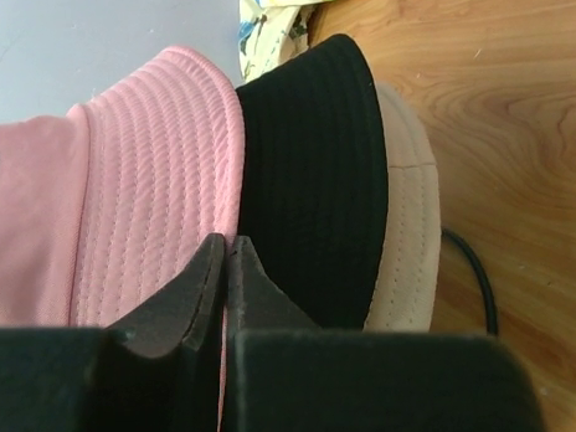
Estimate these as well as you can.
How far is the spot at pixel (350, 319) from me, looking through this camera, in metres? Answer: ~0.169 m
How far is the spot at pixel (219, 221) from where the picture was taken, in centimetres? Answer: ~15.8 cm
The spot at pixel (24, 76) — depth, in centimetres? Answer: ~66.5 cm
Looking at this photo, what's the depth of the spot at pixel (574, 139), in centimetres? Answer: ~23.5 cm
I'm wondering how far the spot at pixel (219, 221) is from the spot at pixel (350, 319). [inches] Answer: ~2.2 in
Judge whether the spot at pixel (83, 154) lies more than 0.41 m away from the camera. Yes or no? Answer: no
